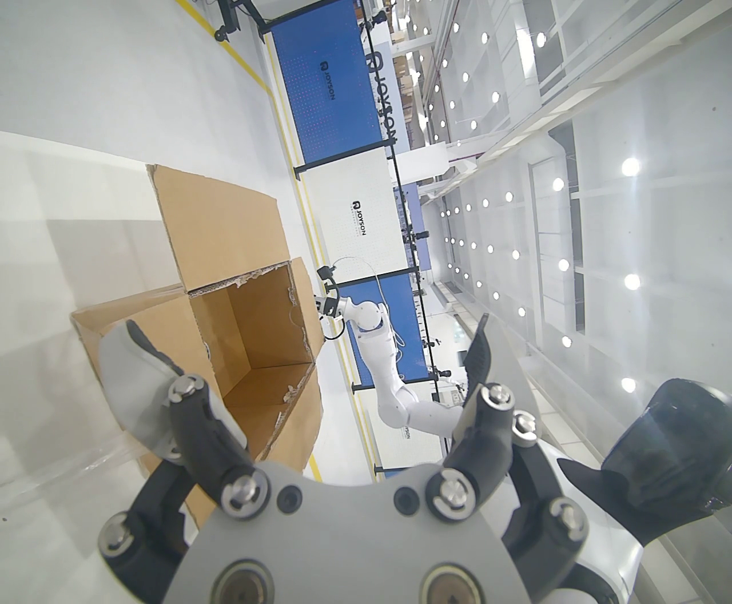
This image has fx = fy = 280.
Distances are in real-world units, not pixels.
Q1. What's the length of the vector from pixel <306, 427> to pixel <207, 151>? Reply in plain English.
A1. Between pixel <306, 427> and pixel <207, 151>, the distance is 1.76 meters.

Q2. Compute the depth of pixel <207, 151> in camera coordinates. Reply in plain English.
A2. Pixel <207, 151> lies at roughly 1.59 meters from the camera.

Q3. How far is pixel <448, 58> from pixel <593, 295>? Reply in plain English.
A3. As the crow flies, pixel <448, 58> to pixel <593, 295> is 6.45 meters.

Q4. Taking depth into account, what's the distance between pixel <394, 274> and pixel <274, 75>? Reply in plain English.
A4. The segment joining pixel <394, 274> and pixel <274, 75> has a length of 2.54 meters.

